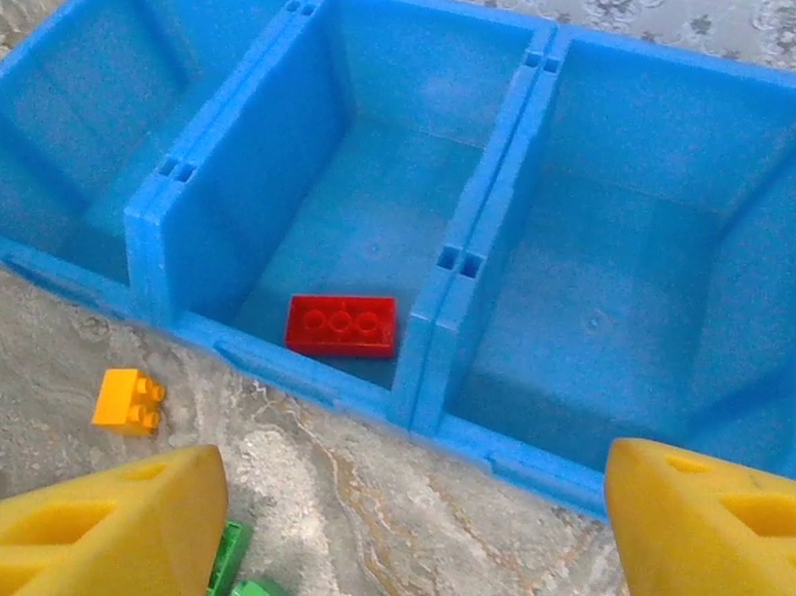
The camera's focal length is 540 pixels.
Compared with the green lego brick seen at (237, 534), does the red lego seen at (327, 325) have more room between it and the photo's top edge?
No

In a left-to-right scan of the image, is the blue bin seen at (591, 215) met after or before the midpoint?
After

